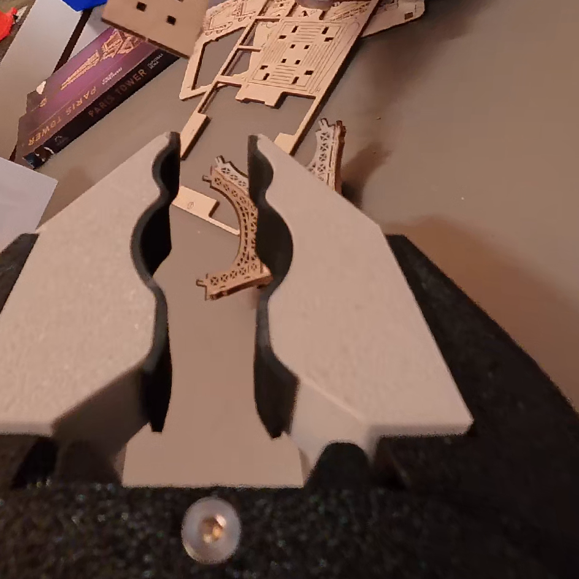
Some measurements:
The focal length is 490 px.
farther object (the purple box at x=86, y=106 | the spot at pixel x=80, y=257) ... the purple box at x=86, y=106
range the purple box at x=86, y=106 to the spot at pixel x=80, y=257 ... 0.326 meters
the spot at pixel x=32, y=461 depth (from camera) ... 0.061 meters
